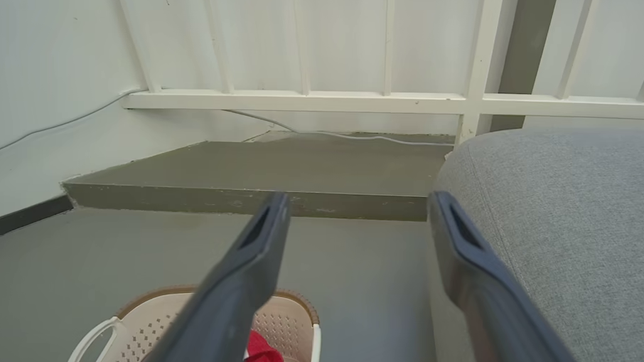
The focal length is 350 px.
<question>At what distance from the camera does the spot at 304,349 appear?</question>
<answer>47.0 centimeters</answer>
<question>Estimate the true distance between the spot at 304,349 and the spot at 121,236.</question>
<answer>58.6 centimeters</answer>
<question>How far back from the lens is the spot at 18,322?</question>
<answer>65.6 centimeters</answer>
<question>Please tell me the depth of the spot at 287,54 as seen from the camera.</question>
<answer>102.6 centimeters</answer>
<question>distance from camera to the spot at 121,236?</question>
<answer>84.0 centimeters</answer>
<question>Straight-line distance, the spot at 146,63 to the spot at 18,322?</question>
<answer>59.8 centimeters</answer>
